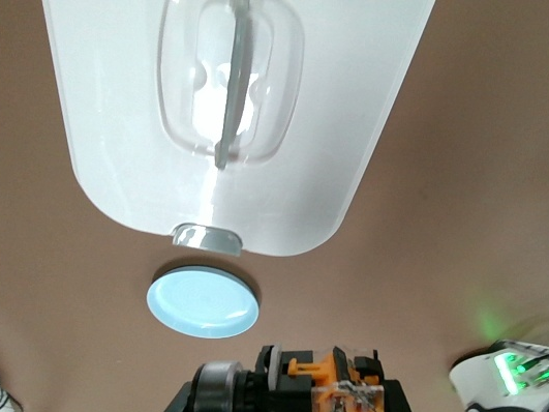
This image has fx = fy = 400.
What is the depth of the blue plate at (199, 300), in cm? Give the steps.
Real span ≈ 18.7 cm
Edges: (147, 302), (257, 302)
Span in pixels = 257 - 147 = 110 px
Depth = focal length × real span / span in pixels = 400 × 18.7 / 110 = 68.0 cm
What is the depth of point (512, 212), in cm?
56.5
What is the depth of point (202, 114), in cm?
29.7
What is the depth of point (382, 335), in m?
0.77
